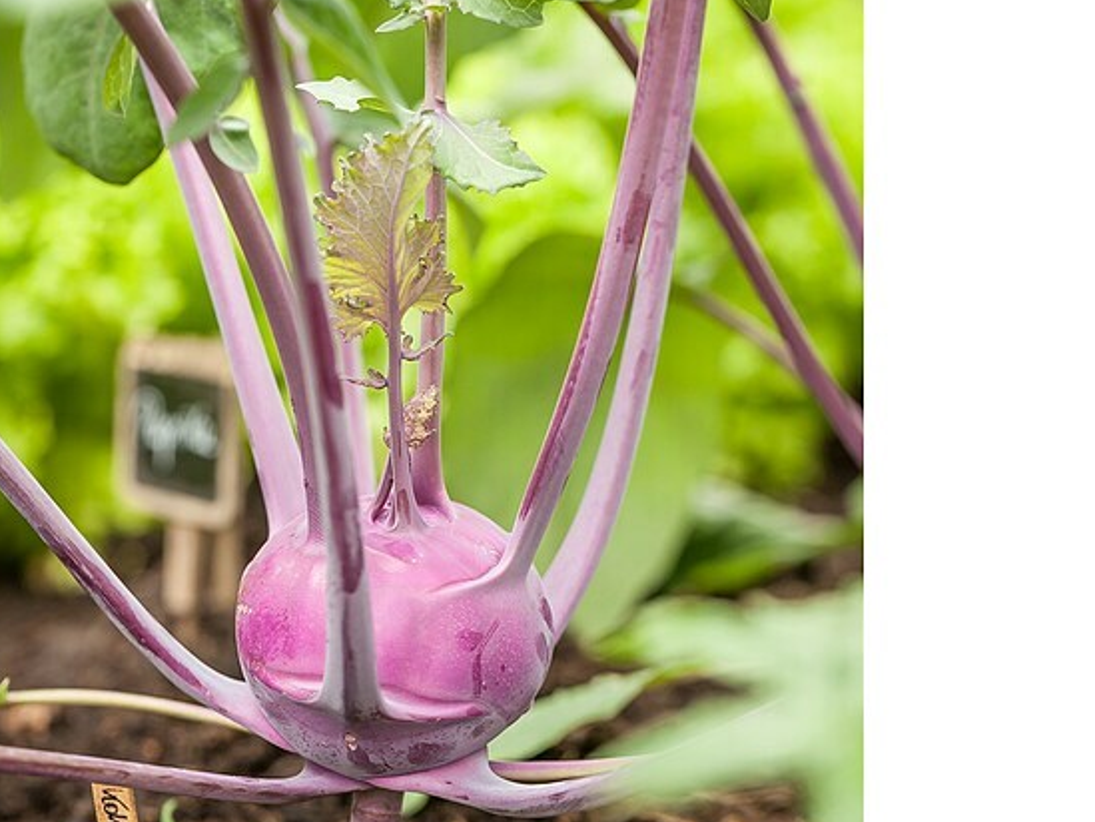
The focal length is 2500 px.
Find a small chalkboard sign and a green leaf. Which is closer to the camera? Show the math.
Small chalkboard sign: pixel (184, 459), depth ≈ 108.7 cm
Green leaf: pixel (525, 400), depth ≈ 91.0 cm
Comparison: 91.0 < 108.7
Answer: green leaf
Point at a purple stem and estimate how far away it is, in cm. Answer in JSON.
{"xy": [318, 370], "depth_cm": 59.3}
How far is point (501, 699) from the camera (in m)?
0.655
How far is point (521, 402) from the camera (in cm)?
90.9
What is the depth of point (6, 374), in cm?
128.2
